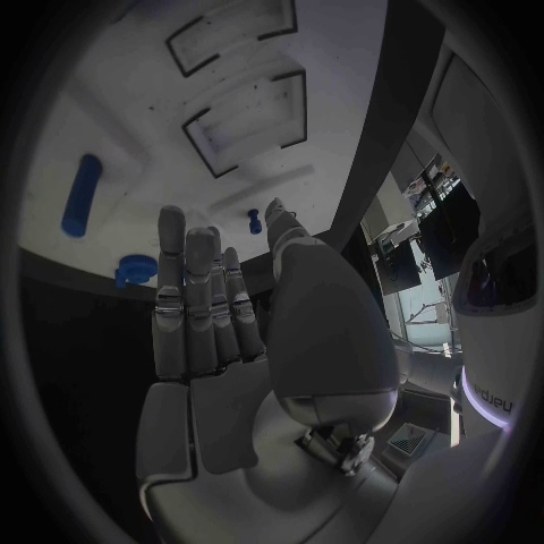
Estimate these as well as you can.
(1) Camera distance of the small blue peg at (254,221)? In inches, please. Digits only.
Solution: 6.1
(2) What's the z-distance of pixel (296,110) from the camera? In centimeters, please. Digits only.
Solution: 6.8
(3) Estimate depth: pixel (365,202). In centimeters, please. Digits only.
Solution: 22.7
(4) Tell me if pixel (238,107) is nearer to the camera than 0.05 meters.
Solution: nope
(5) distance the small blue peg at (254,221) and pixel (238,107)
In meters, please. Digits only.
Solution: 0.098
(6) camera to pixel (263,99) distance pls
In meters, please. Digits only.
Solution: 0.060
